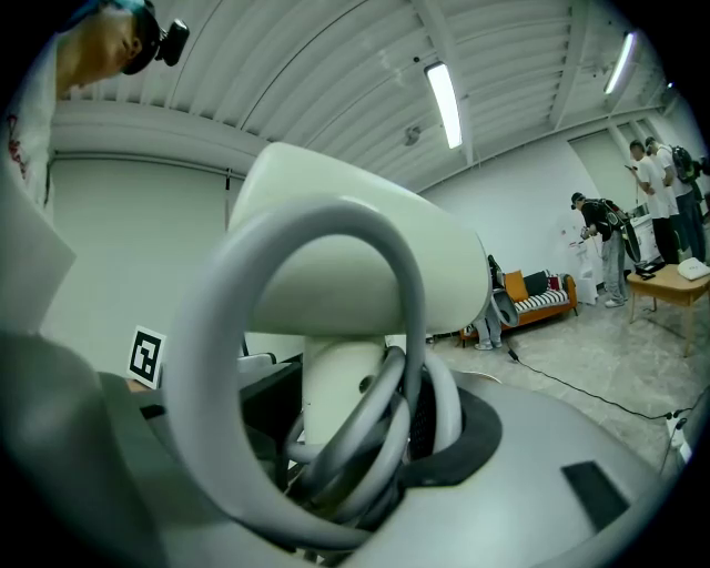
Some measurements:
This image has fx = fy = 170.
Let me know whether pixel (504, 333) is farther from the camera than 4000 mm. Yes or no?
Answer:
no
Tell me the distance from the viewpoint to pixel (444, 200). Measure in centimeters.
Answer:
Pixel (444, 200) is at a depth of 273.3 cm.
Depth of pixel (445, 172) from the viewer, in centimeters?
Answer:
From the lens, pixel (445, 172) is about 249.4 cm away.
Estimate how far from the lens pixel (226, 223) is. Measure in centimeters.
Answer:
In camera coordinates, pixel (226, 223) has a depth of 120.5 cm.
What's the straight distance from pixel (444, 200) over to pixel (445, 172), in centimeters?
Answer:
From pixel (444, 200) to pixel (445, 172) it is 51.2 cm.
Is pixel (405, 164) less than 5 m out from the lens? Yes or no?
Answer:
yes
